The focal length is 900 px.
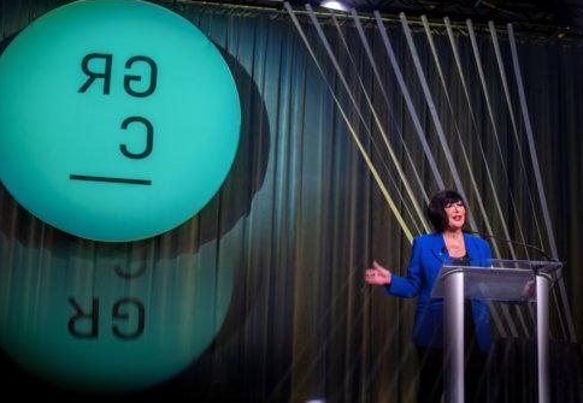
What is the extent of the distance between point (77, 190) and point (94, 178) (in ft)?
0.41

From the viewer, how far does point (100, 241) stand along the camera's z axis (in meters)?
5.74

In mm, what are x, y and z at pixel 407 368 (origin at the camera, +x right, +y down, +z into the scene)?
(773, 1114, 5998)

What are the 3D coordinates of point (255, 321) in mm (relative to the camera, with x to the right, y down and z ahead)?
(-233, 789, 5901)

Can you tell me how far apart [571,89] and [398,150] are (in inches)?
56.7

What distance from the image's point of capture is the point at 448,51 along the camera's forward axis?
6.47 meters

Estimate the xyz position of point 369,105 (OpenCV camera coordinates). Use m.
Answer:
(0.54, -0.68, 6.29)

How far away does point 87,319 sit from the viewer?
225 inches

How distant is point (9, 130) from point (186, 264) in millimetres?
1407

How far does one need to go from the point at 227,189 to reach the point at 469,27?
6.75ft

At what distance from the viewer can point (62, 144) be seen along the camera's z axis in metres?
5.53

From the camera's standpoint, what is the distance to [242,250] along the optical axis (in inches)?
235

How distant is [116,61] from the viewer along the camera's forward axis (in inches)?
226

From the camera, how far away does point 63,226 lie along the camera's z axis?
18.0ft

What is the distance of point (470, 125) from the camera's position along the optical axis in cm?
640

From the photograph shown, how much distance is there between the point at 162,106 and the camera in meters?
5.72

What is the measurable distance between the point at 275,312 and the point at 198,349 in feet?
1.83

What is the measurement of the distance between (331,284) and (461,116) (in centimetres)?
155
